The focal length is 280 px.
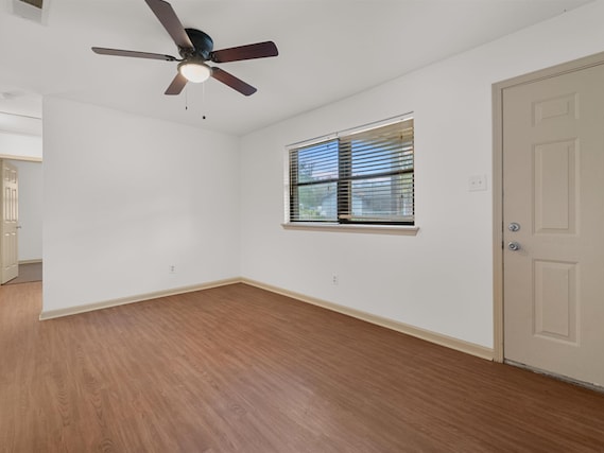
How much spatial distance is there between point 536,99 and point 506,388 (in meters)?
2.06

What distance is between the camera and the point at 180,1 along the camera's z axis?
5.81 feet

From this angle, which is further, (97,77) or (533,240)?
(97,77)

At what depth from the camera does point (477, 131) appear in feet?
7.95

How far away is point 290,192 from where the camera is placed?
14.0 ft

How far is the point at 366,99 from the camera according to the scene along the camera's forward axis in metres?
3.16

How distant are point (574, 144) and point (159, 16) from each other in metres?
2.78

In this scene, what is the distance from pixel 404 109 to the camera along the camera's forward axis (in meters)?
2.85

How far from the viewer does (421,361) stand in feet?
7.63

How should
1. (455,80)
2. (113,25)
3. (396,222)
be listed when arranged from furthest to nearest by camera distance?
(396,222) → (455,80) → (113,25)

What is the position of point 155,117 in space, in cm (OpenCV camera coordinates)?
(-208, -155, 390)

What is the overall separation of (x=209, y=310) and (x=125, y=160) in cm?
231

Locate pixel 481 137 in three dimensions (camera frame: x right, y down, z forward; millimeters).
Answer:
(1463, -731, 2403)

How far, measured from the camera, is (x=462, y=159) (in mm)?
2509

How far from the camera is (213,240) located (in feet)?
15.3

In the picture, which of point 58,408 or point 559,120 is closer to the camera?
point 58,408

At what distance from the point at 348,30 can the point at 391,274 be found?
87.3 inches

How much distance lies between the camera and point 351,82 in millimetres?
2970

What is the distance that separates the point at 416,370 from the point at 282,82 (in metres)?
2.90

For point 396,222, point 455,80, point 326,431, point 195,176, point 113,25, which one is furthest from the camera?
point 195,176

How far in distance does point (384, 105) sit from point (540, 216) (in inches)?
67.1

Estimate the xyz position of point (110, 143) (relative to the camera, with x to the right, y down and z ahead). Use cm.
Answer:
(-251, -108, 357)

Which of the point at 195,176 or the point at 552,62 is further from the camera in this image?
the point at 195,176
